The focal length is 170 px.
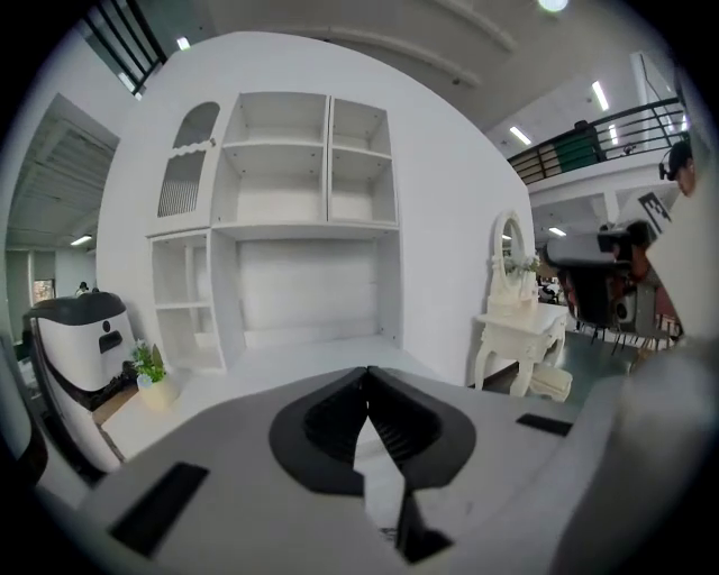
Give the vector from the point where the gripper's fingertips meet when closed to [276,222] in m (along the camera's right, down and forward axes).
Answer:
(-0.298, -0.269, 0.410)

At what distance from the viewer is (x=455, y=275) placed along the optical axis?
3.481 feet

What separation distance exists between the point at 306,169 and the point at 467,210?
110.8cm

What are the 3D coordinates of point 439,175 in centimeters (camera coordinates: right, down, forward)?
(52.5, -75.2, 97.3)

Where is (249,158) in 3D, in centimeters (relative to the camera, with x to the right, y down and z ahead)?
(-46.3, -52.6, 52.4)

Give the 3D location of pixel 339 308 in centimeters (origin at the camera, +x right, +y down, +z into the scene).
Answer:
(-11.9, 11.7, 88.5)

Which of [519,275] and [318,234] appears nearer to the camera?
[318,234]

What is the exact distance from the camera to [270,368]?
553mm

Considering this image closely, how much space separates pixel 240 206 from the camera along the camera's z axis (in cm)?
65.6

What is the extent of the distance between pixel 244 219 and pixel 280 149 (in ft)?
1.168

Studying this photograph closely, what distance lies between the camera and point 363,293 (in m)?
0.917

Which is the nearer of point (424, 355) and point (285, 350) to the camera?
point (285, 350)

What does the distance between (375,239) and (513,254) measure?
1.381 m

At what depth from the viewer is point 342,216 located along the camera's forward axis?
2.698 ft

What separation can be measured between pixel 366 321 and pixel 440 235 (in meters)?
0.711

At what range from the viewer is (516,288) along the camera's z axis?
1.144 meters

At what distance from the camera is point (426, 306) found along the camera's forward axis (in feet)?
3.290

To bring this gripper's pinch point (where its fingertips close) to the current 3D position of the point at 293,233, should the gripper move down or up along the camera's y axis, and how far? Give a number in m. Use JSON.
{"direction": "up", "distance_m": 0.268}

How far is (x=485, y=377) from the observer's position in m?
1.255

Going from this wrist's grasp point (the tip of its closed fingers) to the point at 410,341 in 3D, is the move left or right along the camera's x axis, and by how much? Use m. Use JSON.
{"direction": "right", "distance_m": 0.288}

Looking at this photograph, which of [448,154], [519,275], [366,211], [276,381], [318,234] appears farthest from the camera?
[519,275]

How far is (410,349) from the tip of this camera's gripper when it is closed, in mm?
993

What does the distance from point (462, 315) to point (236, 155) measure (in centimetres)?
155.4

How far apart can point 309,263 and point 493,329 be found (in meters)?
1.228

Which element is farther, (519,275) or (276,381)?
(519,275)

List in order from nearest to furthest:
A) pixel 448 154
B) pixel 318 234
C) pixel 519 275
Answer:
1. pixel 318 234
2. pixel 448 154
3. pixel 519 275

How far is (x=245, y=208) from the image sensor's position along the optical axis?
666 millimetres
